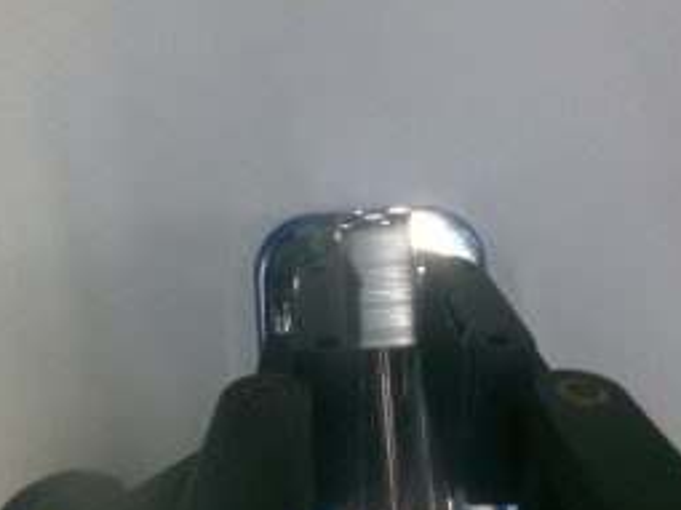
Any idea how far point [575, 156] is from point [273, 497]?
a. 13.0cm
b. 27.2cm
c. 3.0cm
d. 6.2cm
a. 13.0cm
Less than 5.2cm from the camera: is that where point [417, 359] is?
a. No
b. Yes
a. No
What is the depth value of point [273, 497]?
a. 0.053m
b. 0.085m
a. 0.053m
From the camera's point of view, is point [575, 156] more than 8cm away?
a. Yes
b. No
a. Yes
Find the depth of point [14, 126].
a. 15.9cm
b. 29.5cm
a. 15.9cm
